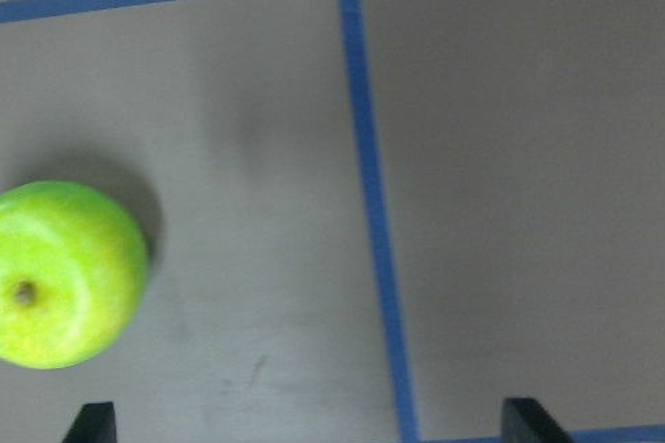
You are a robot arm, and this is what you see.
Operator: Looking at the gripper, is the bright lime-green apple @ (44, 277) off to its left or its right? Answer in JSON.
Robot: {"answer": "left"}
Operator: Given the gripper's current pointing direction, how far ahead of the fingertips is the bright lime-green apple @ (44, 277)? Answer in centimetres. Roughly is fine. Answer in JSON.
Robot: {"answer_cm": 10}
